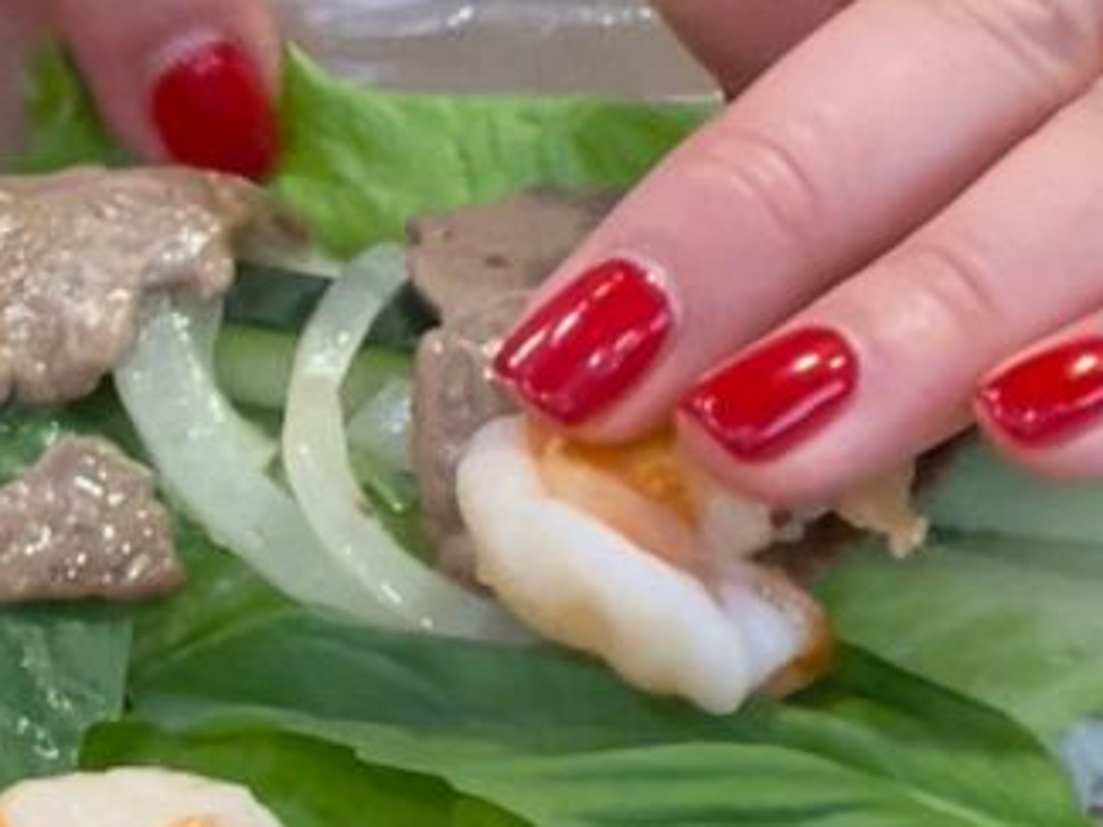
how wide would u say the sliced onion at (338, 474) is
I need it in mm. Around 6 mm across.
Tell me the distance from the viewpoint to the sliced onion at (338, 474). I need it in mm. Around 466 mm.
